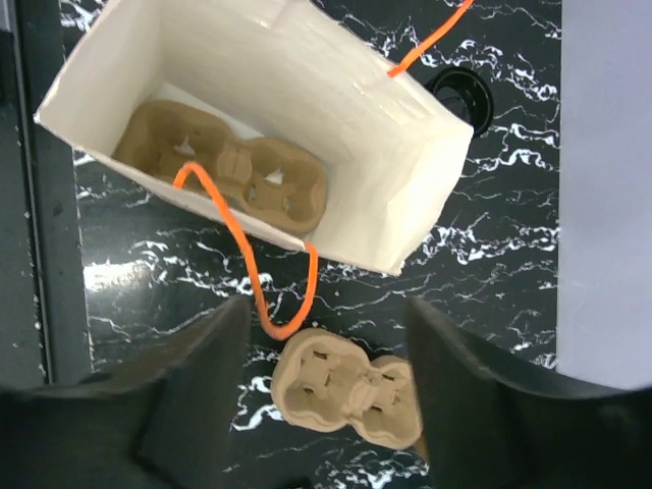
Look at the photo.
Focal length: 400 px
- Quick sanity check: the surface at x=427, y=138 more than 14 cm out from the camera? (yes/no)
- Yes.
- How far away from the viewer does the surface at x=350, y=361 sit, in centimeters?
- Roughly 48.2 cm.
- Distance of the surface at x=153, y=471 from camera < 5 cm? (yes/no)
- No.
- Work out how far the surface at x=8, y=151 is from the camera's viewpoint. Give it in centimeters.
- Roughly 38.6 cm.
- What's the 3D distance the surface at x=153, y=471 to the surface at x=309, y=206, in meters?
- Roughly 0.392 m.
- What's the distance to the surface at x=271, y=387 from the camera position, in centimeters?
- Roughly 45.4 cm.
